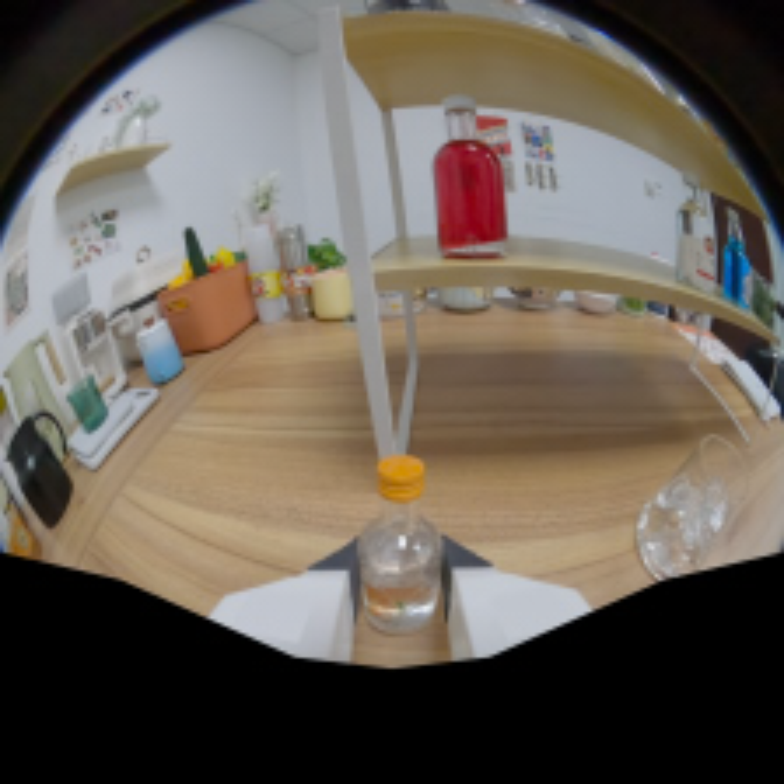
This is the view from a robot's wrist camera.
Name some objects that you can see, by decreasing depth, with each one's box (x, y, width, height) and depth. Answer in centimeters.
yellow plant pot: [312, 270, 42, 48]; 54.3 cm
brown storage basket: [158, 262, 101, 92]; 49.5 cm
blue bottle: [136, 318, 50, 67]; 41.2 cm
red liquid bottle: [434, 94, 74, 165]; 11.7 cm

